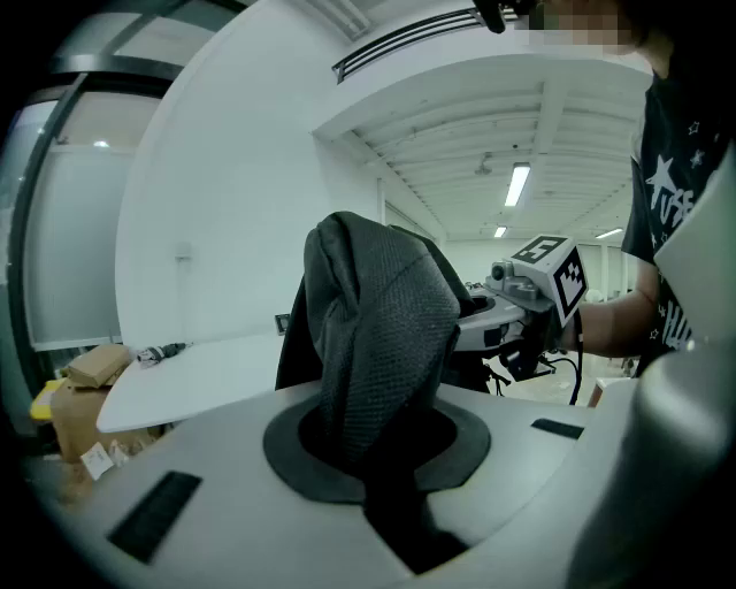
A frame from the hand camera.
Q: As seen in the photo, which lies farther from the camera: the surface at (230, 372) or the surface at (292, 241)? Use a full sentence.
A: Comparing the surface at (230, 372) with the surface at (292, 241), the object at greater depth is the surface at (292, 241).
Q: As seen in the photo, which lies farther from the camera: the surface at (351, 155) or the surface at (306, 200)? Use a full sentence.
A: Comparing the surface at (351, 155) with the surface at (306, 200), the object at greater depth is the surface at (351, 155).
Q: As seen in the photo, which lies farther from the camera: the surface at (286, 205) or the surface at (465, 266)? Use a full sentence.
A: Comparing the surface at (286, 205) with the surface at (465, 266), the object at greater depth is the surface at (465, 266).
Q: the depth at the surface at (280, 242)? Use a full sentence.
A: The z-distance from the camera to the surface at (280, 242) is 111.2 centimetres.
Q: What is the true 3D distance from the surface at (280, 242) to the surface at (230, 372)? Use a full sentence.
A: Measured in 3D, the distance from the surface at (280, 242) to the surface at (230, 372) is 89.3 centimetres.
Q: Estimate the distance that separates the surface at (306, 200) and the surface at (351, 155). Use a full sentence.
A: In the real scene, the surface at (306, 200) and the surface at (351, 155) are separated by 91.6 centimetres, point to point.
